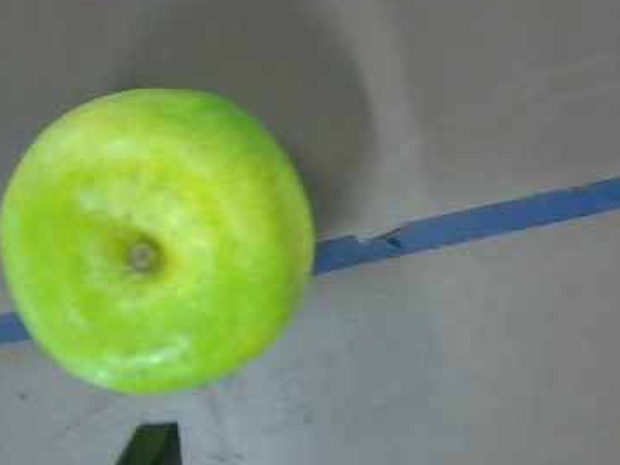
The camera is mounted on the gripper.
- the green apple at (155, 222) grip opening: 80 millimetres
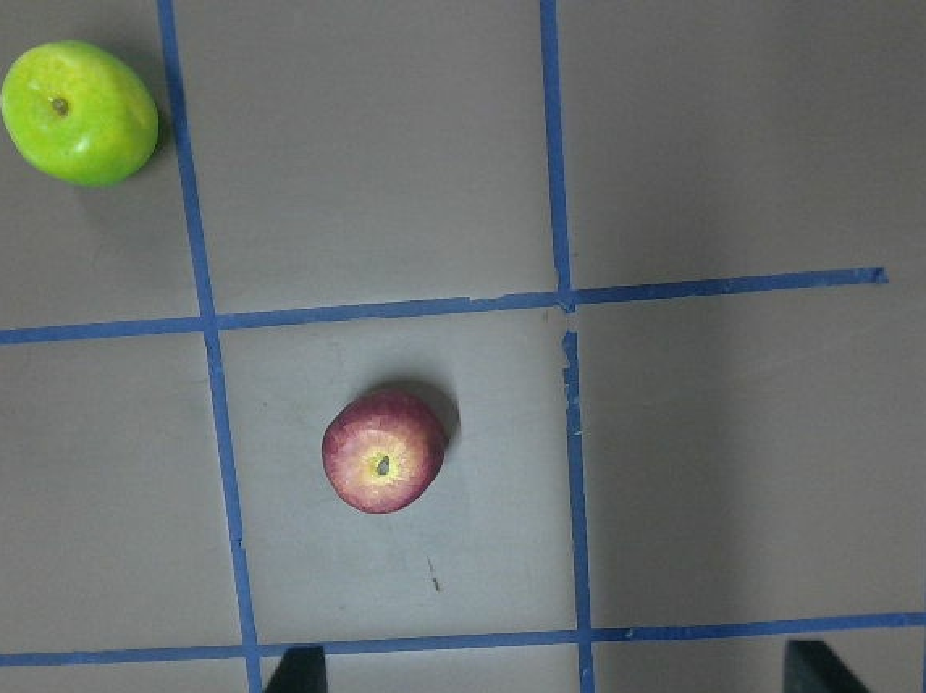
- the red apple at (385, 440) grip opening: 77 millimetres
